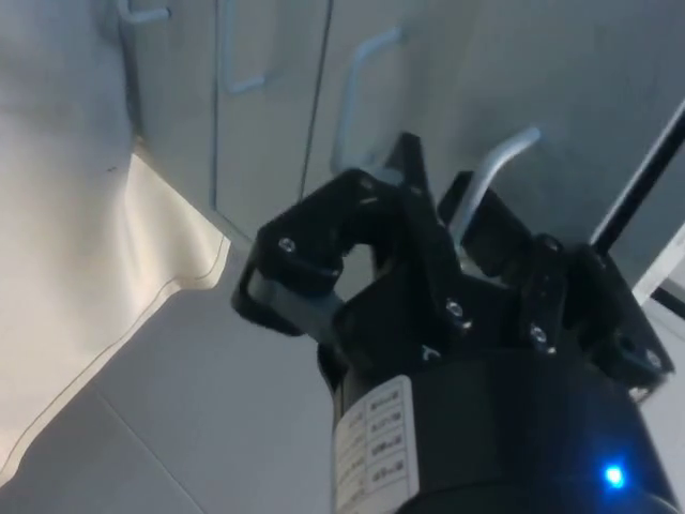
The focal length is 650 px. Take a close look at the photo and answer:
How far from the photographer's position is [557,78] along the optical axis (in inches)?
8.95

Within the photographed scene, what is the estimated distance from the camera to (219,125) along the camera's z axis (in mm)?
397

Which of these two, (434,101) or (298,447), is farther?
(298,447)

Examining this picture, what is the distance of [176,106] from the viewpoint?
0.420 meters

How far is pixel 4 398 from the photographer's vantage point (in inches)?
22.38

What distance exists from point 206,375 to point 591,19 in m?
1.188

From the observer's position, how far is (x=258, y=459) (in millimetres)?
1233

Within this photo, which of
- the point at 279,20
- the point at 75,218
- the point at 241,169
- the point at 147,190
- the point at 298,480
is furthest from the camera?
the point at 298,480

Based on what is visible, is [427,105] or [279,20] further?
[279,20]

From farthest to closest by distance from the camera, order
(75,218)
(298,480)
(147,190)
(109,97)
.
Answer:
(298,480) → (147,190) → (75,218) → (109,97)

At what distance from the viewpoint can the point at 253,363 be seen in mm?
1295

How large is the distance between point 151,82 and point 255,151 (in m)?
0.100

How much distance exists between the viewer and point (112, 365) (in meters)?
1.343

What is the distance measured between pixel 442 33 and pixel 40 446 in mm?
1313

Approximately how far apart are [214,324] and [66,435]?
0.360m

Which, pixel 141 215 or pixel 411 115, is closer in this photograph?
pixel 411 115

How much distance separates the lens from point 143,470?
4.127ft

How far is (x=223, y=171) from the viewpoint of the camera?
420 millimetres

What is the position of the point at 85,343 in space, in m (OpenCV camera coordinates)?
(-0.236, 0.068, 0.596)

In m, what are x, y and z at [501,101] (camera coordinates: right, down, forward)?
(0.059, -0.063, 0.247)

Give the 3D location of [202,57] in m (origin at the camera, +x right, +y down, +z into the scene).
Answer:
(-0.081, -0.120, 0.372)

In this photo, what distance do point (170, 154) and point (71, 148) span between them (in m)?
0.064

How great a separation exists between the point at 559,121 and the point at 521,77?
21mm
